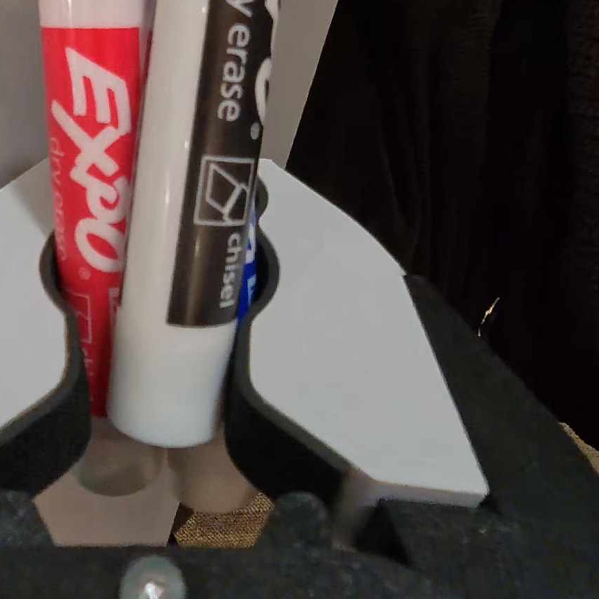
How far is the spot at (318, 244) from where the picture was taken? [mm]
103 mm

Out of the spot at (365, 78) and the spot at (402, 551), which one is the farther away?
The spot at (365, 78)

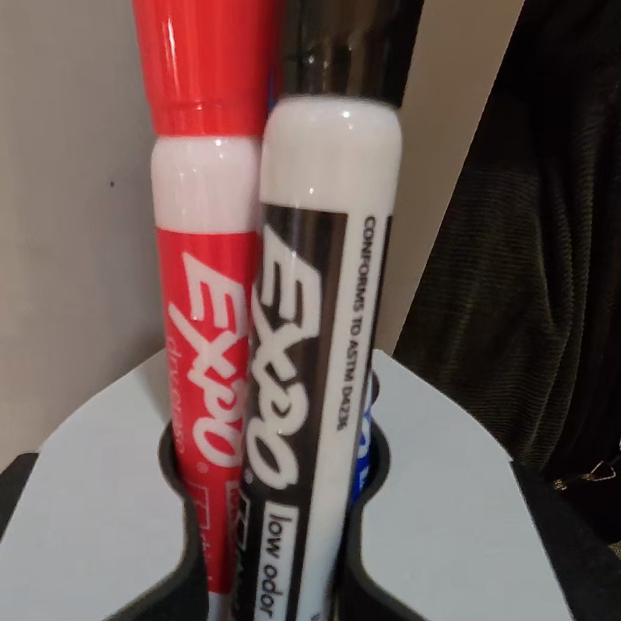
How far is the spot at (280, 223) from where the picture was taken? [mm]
69 mm

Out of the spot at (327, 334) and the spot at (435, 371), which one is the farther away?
The spot at (435, 371)

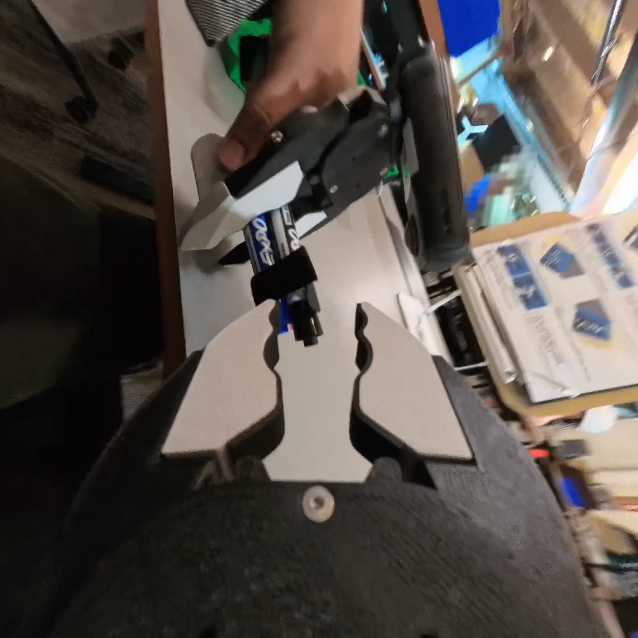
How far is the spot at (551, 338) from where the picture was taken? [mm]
438 mm

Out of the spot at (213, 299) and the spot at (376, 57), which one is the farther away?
The spot at (376, 57)

